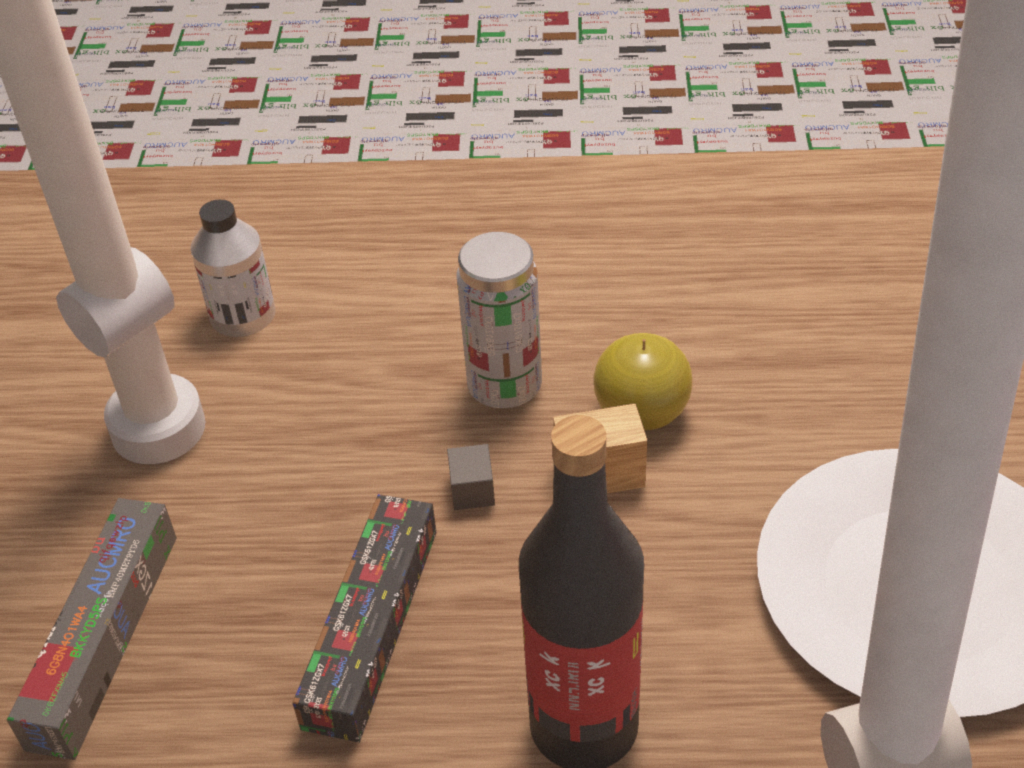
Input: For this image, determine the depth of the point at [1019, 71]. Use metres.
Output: 0.492
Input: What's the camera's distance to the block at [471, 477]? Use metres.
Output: 1.109
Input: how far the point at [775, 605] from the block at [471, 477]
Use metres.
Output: 0.251
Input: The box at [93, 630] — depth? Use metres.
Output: 1.012
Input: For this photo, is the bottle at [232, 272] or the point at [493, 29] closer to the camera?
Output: bottle at [232, 272]
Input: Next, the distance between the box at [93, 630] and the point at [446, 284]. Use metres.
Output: 0.468
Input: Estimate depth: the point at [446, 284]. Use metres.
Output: 1.314
